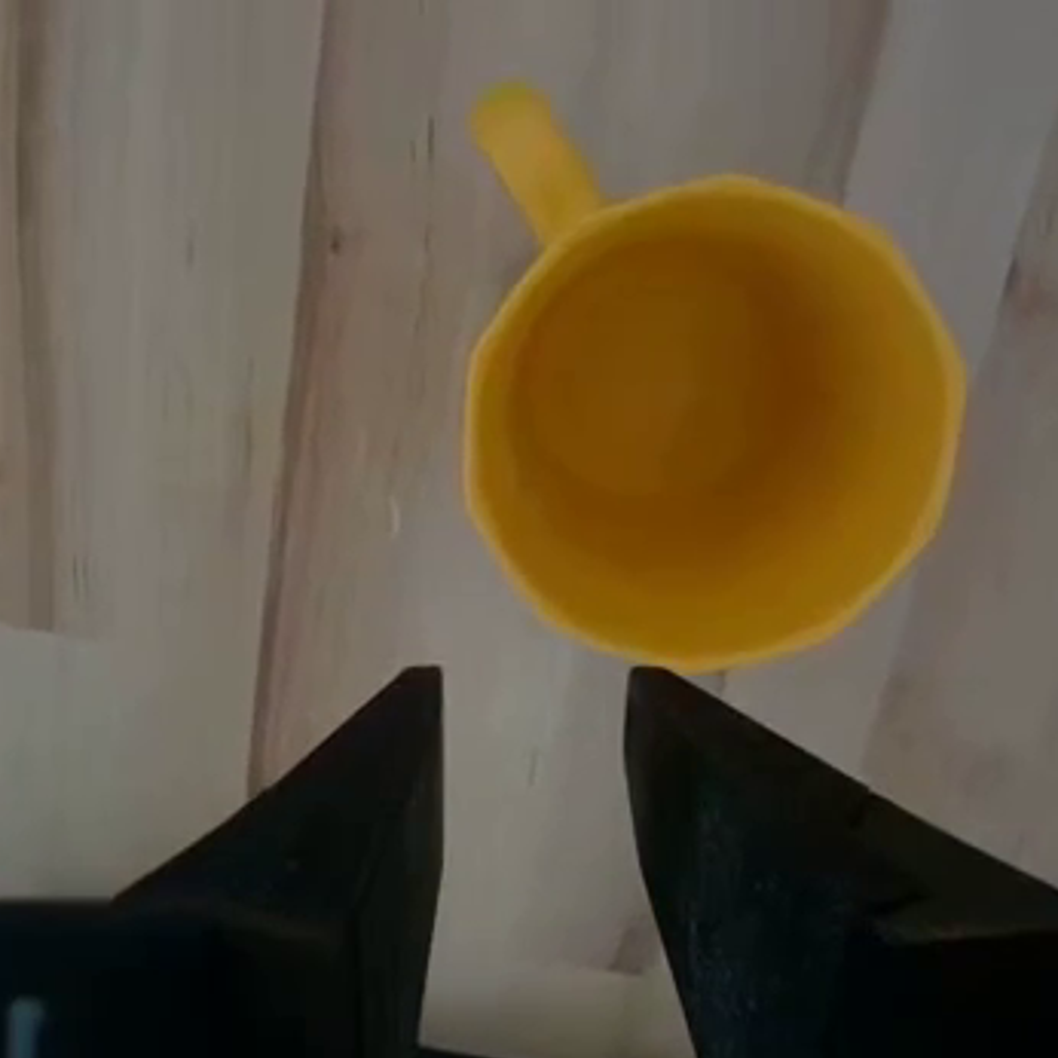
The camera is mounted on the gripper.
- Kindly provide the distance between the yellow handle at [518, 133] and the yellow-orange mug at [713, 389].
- About 4.1 in.
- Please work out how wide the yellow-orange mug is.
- About 3.5 in.
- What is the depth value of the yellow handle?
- About 7.2 in.
